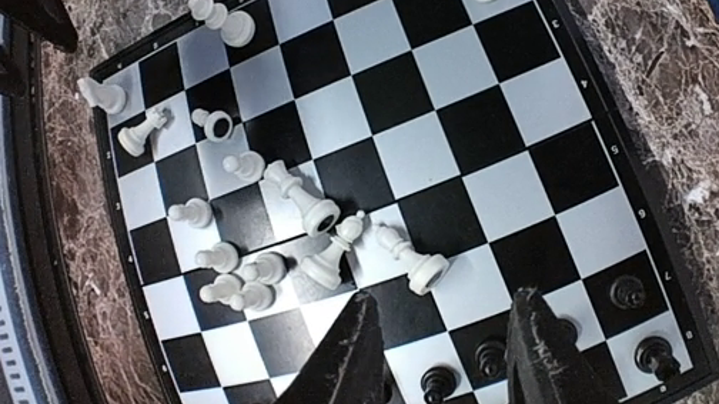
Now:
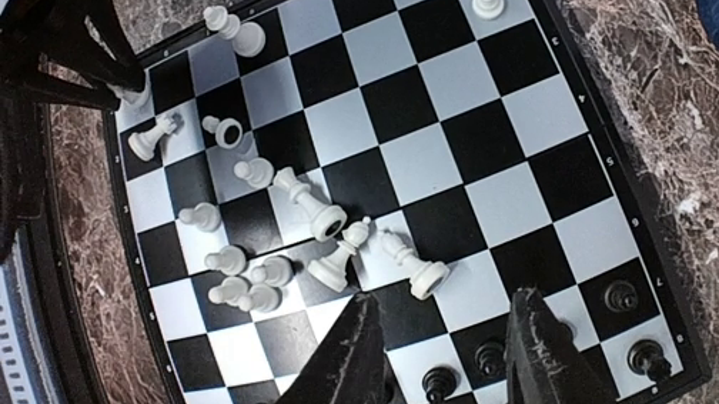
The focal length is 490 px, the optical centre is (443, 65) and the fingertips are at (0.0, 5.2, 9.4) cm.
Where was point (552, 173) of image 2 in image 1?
[554, 162]
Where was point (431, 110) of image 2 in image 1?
[426, 98]
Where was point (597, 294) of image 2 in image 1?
[602, 290]
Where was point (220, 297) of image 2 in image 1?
[212, 296]
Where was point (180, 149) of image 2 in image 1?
[170, 144]
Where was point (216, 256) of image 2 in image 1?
[206, 253]
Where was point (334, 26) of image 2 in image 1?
[325, 13]
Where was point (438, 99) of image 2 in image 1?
[434, 86]
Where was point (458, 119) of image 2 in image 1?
[455, 107]
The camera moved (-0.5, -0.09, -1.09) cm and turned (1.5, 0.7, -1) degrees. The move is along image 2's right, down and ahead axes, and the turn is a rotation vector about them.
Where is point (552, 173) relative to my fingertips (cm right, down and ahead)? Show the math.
Same point in image 1: (554, 162)
Lens distortion: small
With the camera's turn undone = (554, 162) rotated by (-1.5, -0.7, 1) degrees = (547, 177)
Parallax in x = 547 - 552 = -5 px, too small to triangulate
Depth by eye ≈ 22.0 cm
Right of the camera ≈ 5.1 cm
Down from the camera ≈ 5.0 cm
Offset = (right, down, depth) - fingertips = (5.1, 5.0, 22.0) - (0.0, 5.2, 9.4) = (5.1, -0.2, 12.6) cm
Between the fingers? no
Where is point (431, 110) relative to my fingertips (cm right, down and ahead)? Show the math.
Same point in image 1: (426, 98)
Lens distortion: small
With the camera's turn undone = (426, 98) rotated by (-1.5, -0.7, 1) degrees = (419, 111)
Parallax in x = 419 - 431 = -12 px
Pixels from centre = 419 - 443 = -24 px
Depth = (focal length × move right - pixels from centre × move ahead) / parallax = (490 × (-0.5) - (-24) × (-1.09)) / (-12) = (-245 - 26.16) / (-12) = -271.16 / (-12) = 22.6 cm
Right of the camera = (x - centre x) × depth / focal length = (431 - 443) × 22.6 / 490 = -0.6 cm
Down from the camera = (y - centre y) × depth / focal length = (110 - 65) × 22.6 / 490 = 2.1 cm
Offset = (right, down, depth) - fingertips = (-0.6, 2.1, 22.6) - (0.0, 5.2, 9.4) = (-0.6, -3.1, 13.2) cm
Between the fingers? no
